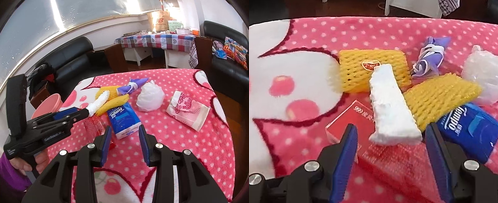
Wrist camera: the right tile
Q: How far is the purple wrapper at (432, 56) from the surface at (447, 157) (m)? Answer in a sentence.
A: The segment joining the purple wrapper at (432, 56) and the surface at (447, 157) has a length of 0.155 m.
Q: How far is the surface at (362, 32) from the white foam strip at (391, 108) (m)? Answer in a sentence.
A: The segment joining the surface at (362, 32) and the white foam strip at (391, 108) has a length of 0.166 m.
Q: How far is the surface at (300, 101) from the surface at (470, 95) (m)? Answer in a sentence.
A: The segment joining the surface at (300, 101) and the surface at (470, 95) has a length of 0.165 m.
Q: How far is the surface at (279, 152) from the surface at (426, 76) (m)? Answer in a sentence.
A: The segment joining the surface at (279, 152) and the surface at (426, 76) has a length of 0.168 m.
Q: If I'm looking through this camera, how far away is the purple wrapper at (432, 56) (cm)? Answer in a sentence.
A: Looking through the camera, the purple wrapper at (432, 56) is about 21.6 cm away.
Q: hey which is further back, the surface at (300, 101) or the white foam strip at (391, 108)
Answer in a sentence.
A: Of the surface at (300, 101) and the white foam strip at (391, 108), the camera is farther from the surface at (300, 101).
